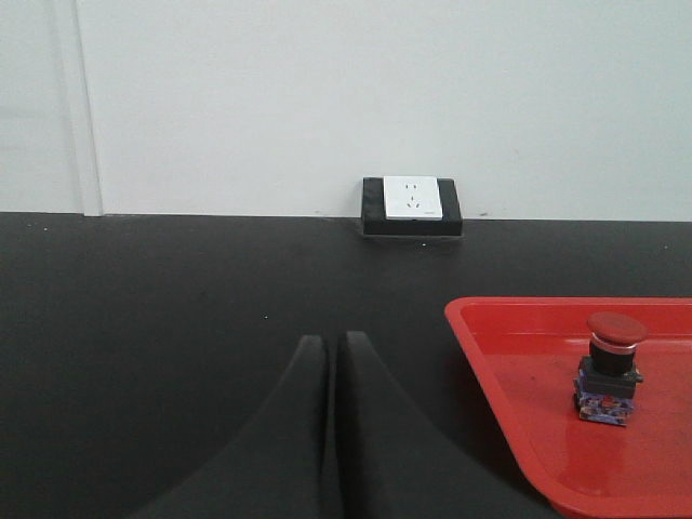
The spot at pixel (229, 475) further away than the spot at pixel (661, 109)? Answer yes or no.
no

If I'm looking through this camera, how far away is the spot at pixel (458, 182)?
34.2 in

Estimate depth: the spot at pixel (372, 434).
3.1 in

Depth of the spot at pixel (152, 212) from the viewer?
34.5 in

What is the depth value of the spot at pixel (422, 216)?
31.2 in

